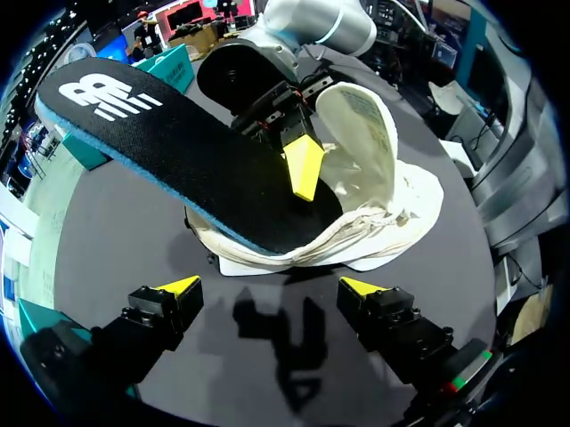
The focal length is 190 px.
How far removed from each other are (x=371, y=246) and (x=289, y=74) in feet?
0.628

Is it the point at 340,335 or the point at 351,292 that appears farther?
the point at 340,335

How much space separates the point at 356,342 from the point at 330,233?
141 millimetres

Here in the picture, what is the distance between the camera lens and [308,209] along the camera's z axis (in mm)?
136

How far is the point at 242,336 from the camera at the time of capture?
16.8cm

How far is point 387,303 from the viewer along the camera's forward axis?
2.44 inches

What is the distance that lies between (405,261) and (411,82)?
3130mm

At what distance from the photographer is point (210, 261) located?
20.7cm

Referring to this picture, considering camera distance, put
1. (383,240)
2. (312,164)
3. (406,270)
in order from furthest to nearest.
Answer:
(406,270)
(383,240)
(312,164)

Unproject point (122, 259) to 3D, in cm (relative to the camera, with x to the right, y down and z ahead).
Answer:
(-24.1, 7.2, 21.0)

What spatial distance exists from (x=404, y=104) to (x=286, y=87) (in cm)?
41.2

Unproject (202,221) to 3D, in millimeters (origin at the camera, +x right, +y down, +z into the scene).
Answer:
(-53, 6, 125)

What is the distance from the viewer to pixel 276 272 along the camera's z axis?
7.79 inches

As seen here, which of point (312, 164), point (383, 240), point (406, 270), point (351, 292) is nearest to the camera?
point (351, 292)

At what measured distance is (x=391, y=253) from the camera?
172 mm

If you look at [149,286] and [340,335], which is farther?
[149,286]

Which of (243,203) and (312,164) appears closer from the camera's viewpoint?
(243,203)

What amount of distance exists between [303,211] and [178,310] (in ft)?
0.326

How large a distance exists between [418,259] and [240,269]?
218 millimetres

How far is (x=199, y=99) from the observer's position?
38.3 centimetres

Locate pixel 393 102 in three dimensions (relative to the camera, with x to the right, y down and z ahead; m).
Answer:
(0.283, -0.272, 0.343)

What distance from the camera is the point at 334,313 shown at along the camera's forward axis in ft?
0.570

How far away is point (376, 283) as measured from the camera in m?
0.183
